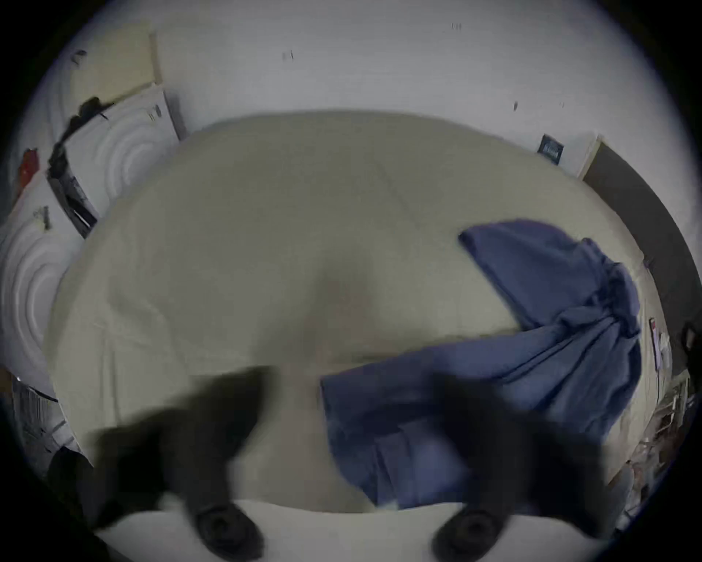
Q1. Which is at a greater distance from the camera, point (474,132) or point (313,296)?
A1. Point (474,132)

Q2. please estimate depth for point (212,167)
(in cm)
A2. 30.6 cm

Q3. checking depth order, point (256,150) or point (489,208) nearer the camera?
A3. Point (489,208)

Q4. Which has the larger distance to the camera, point (506,275) or point (346,328)?
A4. Point (506,275)

Q5. How far apart, point to point, are point (212,167) and point (506,275)? (in cm)
A5. 49.5 cm

Q6. Between point (313,296) and point (346,328), how far is it? (in cm)
A6. 3.5 cm

